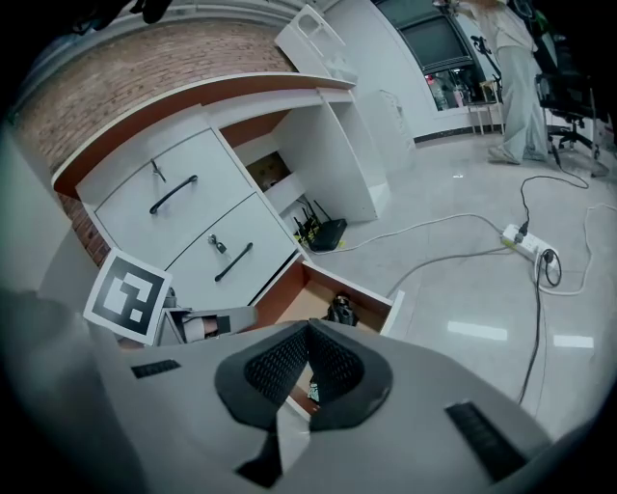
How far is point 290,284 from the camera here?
1.396ft

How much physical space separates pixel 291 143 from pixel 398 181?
83.6cm

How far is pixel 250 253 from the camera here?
324 mm

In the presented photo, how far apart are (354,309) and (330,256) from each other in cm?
38.5

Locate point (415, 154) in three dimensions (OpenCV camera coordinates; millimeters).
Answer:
(1203, -1050, 1252)

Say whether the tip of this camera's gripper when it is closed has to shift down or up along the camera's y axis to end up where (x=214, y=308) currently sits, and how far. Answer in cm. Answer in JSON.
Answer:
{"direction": "down", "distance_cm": 7.9}

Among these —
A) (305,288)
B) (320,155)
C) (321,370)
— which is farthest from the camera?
(320,155)

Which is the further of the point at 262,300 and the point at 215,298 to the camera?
the point at 262,300

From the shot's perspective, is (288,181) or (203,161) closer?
(203,161)

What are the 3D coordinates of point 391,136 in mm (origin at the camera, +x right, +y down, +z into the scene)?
(748, -1009, 1019)

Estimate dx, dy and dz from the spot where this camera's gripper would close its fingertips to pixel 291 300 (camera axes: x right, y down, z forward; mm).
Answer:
(-50, 117, 347)

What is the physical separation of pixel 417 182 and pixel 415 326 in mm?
958

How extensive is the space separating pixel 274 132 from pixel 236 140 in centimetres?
28.5

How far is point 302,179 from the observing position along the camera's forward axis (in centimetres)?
86.4

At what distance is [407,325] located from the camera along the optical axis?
32.9 centimetres

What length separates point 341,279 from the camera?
36.2 centimetres

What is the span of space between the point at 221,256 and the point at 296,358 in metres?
0.27

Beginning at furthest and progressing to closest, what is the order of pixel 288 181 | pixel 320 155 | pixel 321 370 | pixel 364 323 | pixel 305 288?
pixel 288 181, pixel 320 155, pixel 305 288, pixel 364 323, pixel 321 370

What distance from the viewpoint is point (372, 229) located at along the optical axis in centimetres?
72.4

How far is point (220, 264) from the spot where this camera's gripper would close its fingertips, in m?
0.25

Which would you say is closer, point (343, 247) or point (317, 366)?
point (317, 366)

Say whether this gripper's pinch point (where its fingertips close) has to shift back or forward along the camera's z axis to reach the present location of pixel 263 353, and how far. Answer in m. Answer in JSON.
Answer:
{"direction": "back", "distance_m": 0.045}

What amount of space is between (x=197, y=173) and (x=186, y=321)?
0.28 meters

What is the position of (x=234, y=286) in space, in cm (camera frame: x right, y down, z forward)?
(-16.9, 8.6, 30.4)

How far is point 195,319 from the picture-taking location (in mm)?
113

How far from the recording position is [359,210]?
2.582 feet

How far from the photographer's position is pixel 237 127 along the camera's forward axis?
16.22 inches
